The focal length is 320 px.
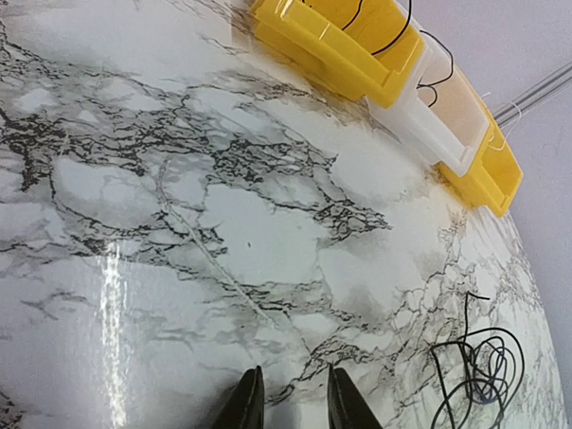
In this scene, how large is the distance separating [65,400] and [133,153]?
0.09m

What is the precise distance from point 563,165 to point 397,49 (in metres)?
0.61

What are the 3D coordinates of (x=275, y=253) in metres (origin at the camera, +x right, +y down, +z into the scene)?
(-0.004, 0.016, 0.130)

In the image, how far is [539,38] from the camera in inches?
16.89

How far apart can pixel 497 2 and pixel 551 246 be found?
51.0cm

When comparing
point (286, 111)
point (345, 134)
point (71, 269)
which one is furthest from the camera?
point (345, 134)

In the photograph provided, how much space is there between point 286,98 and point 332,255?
10.3 centimetres

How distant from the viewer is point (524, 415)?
23.0 centimetres

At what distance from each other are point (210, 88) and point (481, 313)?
28.0 cm

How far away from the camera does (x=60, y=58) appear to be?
0.10m

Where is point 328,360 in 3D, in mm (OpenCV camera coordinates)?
(17, 60, 121)

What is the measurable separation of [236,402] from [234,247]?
2.38 inches

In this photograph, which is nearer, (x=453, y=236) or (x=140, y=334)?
(x=140, y=334)

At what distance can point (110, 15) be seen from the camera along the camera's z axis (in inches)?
5.12

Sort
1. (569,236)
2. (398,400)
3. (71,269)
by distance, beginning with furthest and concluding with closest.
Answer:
(569,236) > (398,400) > (71,269)

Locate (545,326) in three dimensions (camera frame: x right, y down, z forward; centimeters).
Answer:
(48.3, 20.9, 43.5)

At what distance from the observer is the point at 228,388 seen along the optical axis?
0.09 m

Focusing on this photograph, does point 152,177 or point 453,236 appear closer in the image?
point 152,177

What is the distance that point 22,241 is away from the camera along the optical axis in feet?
0.23

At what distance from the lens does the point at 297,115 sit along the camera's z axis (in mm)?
190

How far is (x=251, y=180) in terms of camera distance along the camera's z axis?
0.462ft

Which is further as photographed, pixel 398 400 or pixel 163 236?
pixel 398 400

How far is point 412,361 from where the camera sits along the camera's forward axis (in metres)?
0.15
